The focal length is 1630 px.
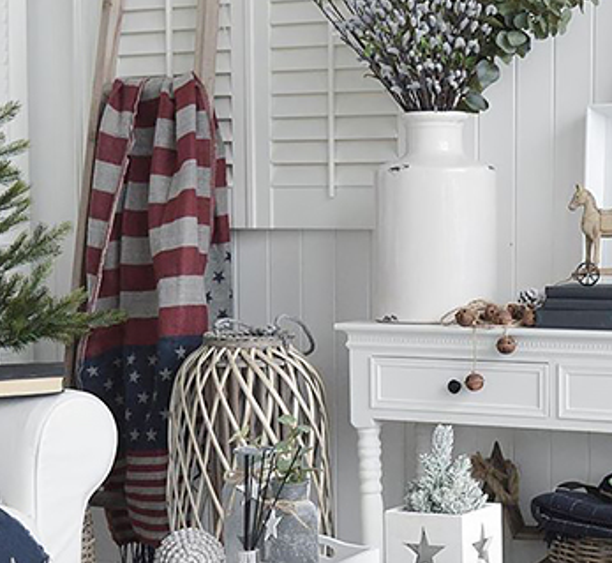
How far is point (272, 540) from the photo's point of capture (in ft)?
8.08

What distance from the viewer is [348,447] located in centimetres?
403

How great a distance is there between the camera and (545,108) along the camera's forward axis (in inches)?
148

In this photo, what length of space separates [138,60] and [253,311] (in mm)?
715

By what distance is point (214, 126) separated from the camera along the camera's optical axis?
13.3 ft

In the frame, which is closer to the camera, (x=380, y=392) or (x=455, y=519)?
(x=455, y=519)

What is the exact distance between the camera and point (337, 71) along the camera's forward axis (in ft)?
13.1

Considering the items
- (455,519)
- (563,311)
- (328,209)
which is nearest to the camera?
(455,519)

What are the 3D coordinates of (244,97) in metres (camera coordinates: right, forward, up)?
(-0.15, 4.11, 0.46)

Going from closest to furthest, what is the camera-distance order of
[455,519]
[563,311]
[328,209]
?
[455,519]
[563,311]
[328,209]

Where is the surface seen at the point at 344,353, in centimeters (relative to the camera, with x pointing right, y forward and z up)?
(10, 406, -18)

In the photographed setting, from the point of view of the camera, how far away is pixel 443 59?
3611mm

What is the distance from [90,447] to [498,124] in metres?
1.24

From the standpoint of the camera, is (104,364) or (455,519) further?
(104,364)

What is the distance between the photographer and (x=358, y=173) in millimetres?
3967

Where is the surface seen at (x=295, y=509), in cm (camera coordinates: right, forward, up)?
(-2, 246, -34)

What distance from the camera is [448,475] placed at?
2.36 metres

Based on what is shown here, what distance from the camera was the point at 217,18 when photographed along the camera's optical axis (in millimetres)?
4132

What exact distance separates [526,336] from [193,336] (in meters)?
0.96

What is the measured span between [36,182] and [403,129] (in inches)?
44.7

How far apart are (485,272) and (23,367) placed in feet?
3.34

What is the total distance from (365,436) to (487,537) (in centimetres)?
121

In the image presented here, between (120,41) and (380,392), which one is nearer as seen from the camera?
(380,392)
